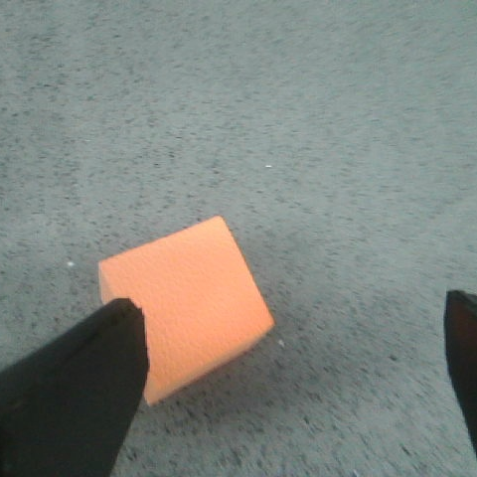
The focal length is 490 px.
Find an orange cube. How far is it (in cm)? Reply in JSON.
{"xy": [192, 285], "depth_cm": 21.5}
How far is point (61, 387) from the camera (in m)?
0.08
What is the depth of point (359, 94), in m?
0.38
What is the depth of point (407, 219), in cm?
34.2
